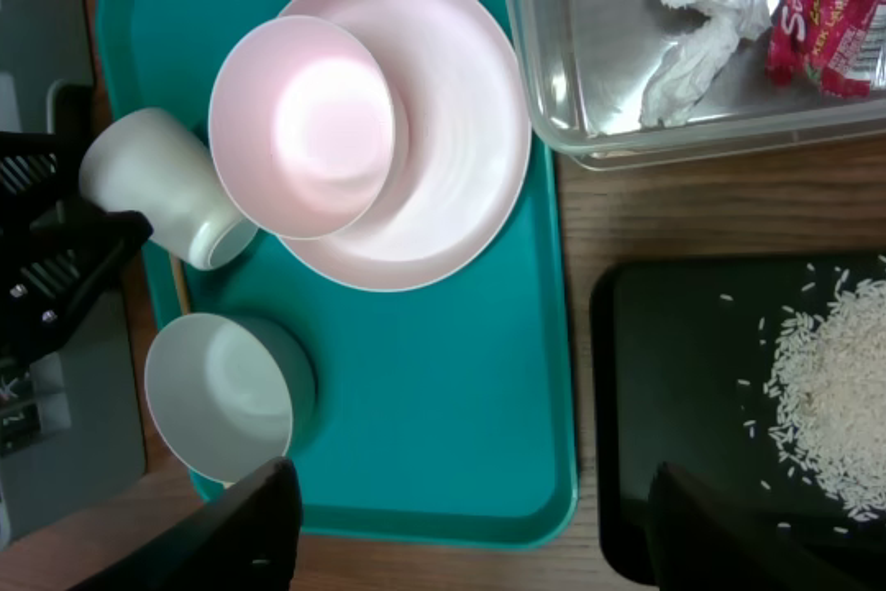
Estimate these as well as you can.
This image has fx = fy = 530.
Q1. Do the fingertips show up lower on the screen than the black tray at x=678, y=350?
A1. Yes.

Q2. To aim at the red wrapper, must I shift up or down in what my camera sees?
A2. Up.

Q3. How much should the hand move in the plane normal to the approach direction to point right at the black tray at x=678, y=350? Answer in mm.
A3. Right: 119 millimetres / down: 87 millimetres.

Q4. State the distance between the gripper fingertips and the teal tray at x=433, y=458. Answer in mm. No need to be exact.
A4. 285 millimetres.

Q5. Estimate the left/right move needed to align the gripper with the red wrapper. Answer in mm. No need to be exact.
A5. Right: 157 millimetres.

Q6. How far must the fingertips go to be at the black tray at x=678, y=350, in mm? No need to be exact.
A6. 244 millimetres.

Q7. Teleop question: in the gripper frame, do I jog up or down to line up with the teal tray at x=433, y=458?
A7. Down.

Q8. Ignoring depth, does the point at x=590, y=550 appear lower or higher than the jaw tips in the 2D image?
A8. Lower.

